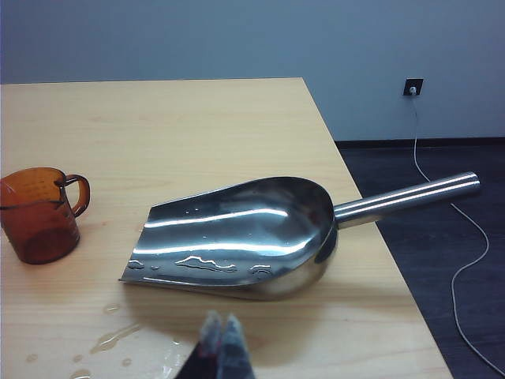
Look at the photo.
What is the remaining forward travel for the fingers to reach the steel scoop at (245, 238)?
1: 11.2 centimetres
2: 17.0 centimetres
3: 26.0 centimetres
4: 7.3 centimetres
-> 2: 17.0 centimetres
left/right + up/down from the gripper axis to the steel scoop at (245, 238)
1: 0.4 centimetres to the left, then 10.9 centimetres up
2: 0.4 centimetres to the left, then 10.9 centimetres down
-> 2: 0.4 centimetres to the left, then 10.9 centimetres down
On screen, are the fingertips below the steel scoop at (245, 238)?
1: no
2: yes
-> 2: yes
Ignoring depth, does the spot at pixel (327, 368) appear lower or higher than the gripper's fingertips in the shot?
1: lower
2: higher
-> 1: lower
